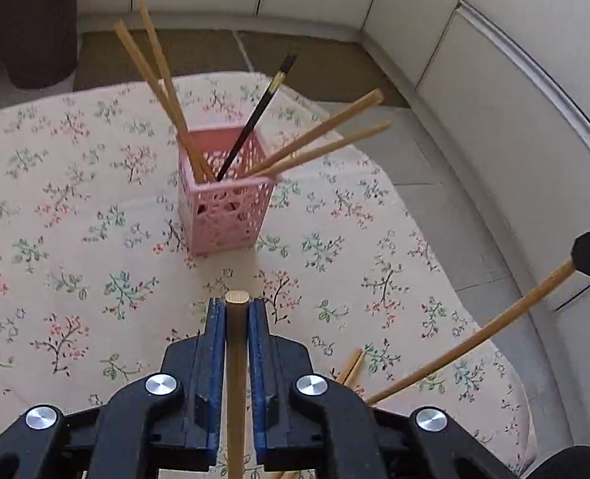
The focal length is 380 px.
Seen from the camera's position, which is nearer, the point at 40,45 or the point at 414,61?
the point at 40,45

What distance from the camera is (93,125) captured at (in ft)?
1.362

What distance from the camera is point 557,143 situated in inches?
25.91

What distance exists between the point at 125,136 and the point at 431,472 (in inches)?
18.04

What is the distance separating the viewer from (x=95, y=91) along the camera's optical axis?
0.442 meters

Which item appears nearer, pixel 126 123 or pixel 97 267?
pixel 97 267

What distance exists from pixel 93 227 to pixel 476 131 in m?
0.897

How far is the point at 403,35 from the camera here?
1.062 m

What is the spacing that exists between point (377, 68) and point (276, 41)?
37.0 cm

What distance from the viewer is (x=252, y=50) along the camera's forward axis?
111.0cm

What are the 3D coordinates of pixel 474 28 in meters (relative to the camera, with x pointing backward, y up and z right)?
(-0.797, 0.518, 0.478)

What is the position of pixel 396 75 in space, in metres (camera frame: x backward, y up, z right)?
(-1.183, 0.538, 0.355)

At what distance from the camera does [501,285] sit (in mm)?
835

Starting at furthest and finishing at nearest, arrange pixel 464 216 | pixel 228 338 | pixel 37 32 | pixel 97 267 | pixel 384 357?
pixel 464 216, pixel 37 32, pixel 384 357, pixel 97 267, pixel 228 338

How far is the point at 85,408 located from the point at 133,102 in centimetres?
37.6

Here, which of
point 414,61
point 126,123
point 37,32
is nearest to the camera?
point 126,123

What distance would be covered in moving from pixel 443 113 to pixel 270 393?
3.503 ft

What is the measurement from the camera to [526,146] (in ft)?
2.428

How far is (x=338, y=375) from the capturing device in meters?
0.335

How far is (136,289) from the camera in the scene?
329 mm

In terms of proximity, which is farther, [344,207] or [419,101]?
[419,101]

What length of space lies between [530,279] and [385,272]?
0.588 meters

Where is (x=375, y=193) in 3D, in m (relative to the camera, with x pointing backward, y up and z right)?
(-0.486, 0.057, 0.104)
